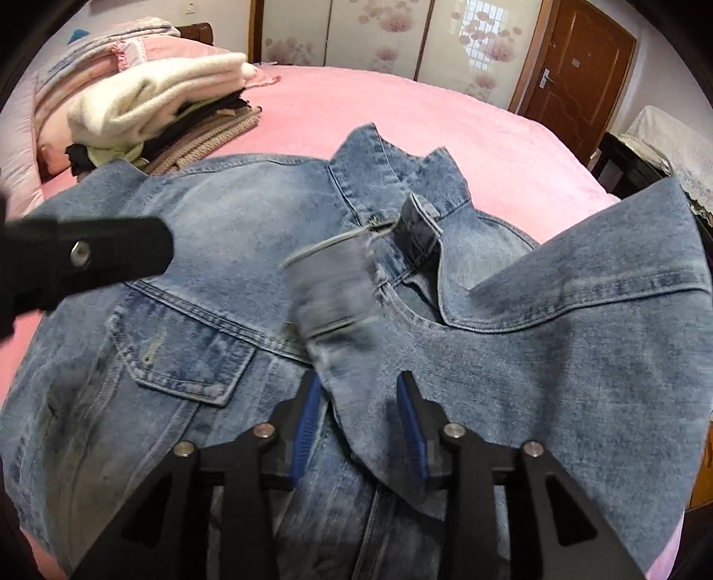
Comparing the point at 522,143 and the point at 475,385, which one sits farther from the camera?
the point at 522,143

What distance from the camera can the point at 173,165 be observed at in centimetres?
28.7

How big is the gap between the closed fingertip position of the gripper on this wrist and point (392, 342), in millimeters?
35

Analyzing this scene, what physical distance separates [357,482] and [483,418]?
72mm

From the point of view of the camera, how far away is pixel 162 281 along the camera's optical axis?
0.558 feet

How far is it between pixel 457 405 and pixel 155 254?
14.8cm

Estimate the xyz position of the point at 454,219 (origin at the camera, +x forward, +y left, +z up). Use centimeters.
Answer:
(24.7, -9.7, 8.6)

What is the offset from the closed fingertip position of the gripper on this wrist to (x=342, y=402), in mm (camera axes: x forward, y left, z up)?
(1, 8, -11)

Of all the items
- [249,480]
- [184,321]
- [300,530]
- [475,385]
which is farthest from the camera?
[184,321]

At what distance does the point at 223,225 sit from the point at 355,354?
0.531 feet

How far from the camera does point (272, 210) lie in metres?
0.224

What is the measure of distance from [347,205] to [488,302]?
147 millimetres

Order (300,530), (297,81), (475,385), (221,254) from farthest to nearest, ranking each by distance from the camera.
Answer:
(297,81) → (221,254) → (475,385) → (300,530)

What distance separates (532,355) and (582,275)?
0.160 ft

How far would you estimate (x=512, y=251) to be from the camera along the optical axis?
230 millimetres

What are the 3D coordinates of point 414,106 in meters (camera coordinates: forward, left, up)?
(0.556, -0.150, 0.518)

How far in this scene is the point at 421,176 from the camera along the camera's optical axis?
263 millimetres

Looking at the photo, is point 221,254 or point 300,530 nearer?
point 300,530

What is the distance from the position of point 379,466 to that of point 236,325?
0.118 meters

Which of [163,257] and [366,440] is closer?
[163,257]

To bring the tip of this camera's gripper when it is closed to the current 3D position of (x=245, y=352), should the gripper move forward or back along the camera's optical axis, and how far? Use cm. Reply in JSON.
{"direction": "forward", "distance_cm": 2.2}

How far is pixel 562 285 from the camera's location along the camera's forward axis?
0.109 meters

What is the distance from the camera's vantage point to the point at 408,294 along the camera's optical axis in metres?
0.189

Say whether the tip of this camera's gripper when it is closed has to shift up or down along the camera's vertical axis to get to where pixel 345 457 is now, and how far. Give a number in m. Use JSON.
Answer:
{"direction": "down", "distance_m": 0.041}

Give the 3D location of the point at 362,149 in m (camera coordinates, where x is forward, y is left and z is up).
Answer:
(0.259, -0.006, 0.170)

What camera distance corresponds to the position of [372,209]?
0.232 meters

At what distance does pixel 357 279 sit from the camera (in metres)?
0.137
